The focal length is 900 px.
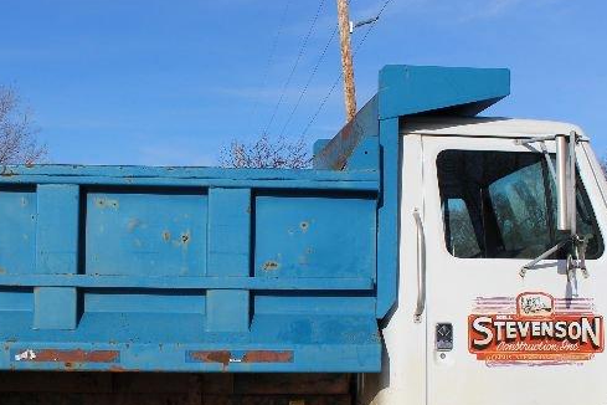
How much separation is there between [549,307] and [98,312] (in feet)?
7.44

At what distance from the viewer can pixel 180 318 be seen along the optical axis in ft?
14.1

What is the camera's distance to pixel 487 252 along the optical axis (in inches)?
186

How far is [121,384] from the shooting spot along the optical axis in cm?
454

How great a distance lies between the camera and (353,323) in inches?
173

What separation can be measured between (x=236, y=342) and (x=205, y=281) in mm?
326

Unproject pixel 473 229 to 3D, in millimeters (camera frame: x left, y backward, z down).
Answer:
(-894, -4778, 144)

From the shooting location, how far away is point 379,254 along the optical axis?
14.7 ft

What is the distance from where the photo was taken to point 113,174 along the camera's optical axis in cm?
433

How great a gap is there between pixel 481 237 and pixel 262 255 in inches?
47.2

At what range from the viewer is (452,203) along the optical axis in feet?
15.6

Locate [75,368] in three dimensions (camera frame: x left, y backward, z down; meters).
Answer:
(1.06, -4.11, 0.77)

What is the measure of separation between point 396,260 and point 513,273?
0.63m

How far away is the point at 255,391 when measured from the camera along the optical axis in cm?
459

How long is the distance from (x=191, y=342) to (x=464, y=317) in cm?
138

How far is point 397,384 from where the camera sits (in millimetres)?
4474

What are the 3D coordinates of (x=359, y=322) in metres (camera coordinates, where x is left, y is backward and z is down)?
(-0.27, -4.40, 0.59)

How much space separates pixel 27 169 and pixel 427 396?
2.25m
